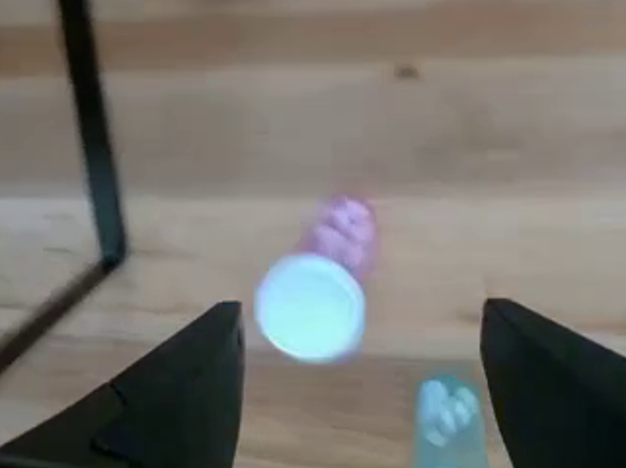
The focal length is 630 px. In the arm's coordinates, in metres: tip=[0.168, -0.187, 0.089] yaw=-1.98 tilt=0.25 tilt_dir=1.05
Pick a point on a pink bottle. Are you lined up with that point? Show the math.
Pink bottle: at (320, 283)
Where the gripper would land: (427, 176)
Error right in the picture ≈ -0.020 m
Error up in the picture ≈ -0.012 m
Picture right, in the arm's axes = (cos(yaw), sin(yaw)) = (cos(-1.98), sin(-1.98)) = (-0.398, -0.917)
Picture up, in the arm's axes = (-sin(yaw), cos(yaw)) = (0.917, -0.398)
Move = error right × picture right + error up × picture up = -0.020 × (-0.398, -0.917) + (-0.012) × (0.917, -0.398) = (-0.003, 0.023) m
Goal = tip + move = (0.168, -0.187) + (-0.003, 0.023) = (0.165, -0.164) m
Length of the move = √((-0.003)² + 0.023²) = 0.023 m
Lined up (within 0.02 m)? 0.023 ≥ 0.02, so no
